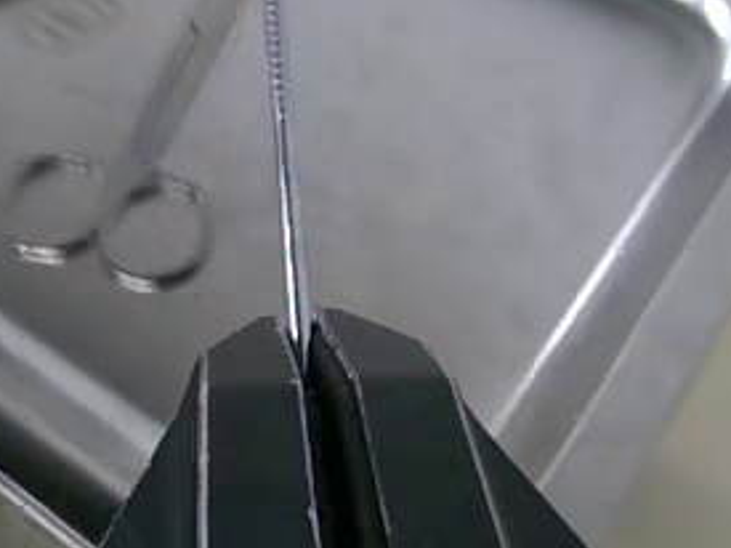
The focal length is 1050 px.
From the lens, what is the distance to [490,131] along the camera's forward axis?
9.01 inches

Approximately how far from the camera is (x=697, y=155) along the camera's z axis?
0.756ft

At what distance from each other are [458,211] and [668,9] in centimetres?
7.8

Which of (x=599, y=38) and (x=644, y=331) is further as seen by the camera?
(x=599, y=38)

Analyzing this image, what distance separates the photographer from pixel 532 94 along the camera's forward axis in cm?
23.7

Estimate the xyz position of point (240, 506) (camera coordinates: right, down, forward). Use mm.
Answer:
(-8, 14, 65)

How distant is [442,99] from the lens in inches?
9.17

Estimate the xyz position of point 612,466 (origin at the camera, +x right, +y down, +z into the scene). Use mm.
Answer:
(36, 29, 164)

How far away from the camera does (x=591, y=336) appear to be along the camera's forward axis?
7.87 inches

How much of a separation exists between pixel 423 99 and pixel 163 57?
0.193 ft

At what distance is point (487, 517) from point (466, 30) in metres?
0.195

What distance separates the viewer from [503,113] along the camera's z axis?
23.3 centimetres

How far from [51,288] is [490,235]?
3.39 inches

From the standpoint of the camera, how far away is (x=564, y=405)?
18.9 centimetres

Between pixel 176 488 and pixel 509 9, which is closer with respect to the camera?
pixel 176 488

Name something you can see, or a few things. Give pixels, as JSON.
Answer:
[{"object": "thin probe", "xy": [275, 25]}]

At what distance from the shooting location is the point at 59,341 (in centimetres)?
18.5

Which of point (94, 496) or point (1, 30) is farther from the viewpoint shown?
point (1, 30)
